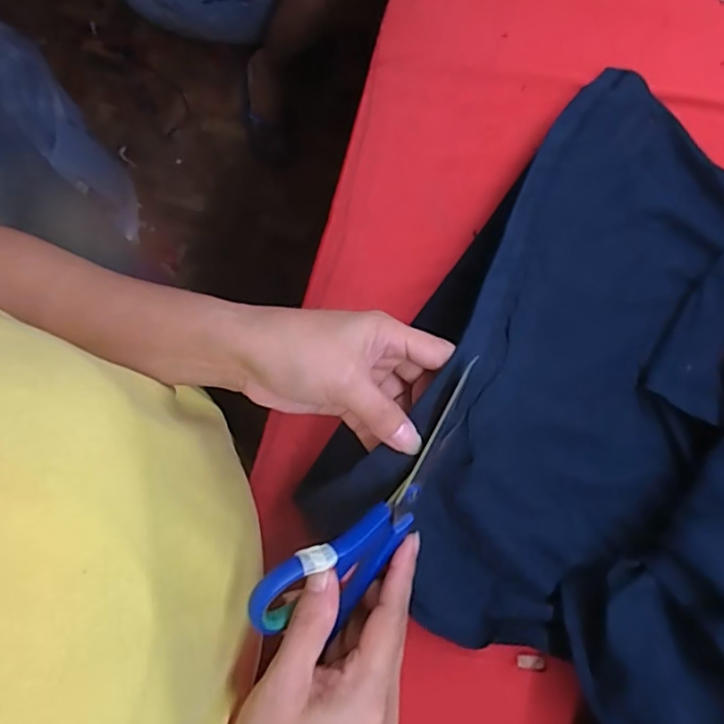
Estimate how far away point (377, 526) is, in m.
0.283
